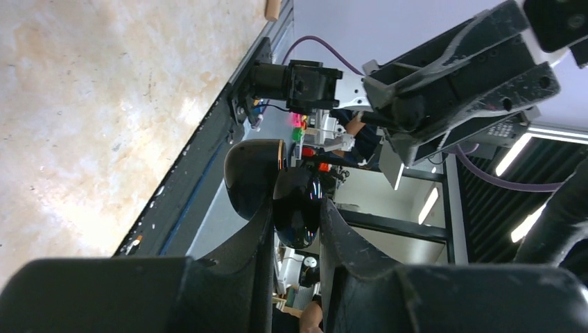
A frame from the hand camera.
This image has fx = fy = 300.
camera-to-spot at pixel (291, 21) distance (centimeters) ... 75.0
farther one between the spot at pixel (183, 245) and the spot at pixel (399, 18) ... spot at pixel (399, 18)
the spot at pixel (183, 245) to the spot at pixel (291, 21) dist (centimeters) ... 60.2
